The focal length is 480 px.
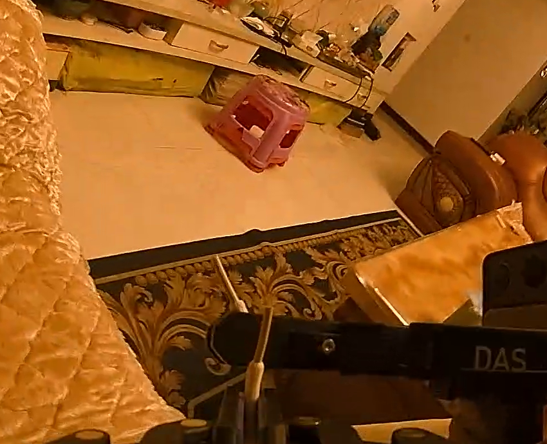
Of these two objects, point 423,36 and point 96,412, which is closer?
point 96,412

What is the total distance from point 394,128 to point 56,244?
157.82 inches

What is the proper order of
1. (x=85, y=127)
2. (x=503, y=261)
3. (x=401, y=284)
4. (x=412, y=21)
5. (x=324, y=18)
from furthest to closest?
(x=412, y=21), (x=324, y=18), (x=85, y=127), (x=401, y=284), (x=503, y=261)

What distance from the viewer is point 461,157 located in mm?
2458

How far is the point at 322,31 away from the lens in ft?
8.553

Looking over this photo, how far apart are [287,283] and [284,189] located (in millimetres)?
600

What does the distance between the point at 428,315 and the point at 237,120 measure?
1395mm

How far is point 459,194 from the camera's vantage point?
96.62 inches

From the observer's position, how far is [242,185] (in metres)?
1.739

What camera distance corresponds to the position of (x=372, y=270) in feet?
2.112

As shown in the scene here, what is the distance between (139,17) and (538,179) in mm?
2470

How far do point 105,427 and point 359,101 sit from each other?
115.86 inches

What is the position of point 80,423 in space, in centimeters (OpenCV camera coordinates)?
(-15.2, 15.5, 32.9)

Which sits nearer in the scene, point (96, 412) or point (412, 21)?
point (96, 412)

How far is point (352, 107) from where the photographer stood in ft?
10.037

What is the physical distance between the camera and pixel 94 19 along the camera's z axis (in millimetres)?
1445

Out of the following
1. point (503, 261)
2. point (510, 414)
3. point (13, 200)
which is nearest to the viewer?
point (510, 414)

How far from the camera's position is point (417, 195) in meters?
2.601

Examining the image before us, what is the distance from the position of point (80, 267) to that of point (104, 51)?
1297 millimetres

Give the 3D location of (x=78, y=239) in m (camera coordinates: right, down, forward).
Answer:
(-0.453, 0.033, 1.052)

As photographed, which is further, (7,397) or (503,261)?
(7,397)

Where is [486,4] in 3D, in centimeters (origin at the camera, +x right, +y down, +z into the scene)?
(189.0, -198.9, 363.5)

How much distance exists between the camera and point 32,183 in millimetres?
509
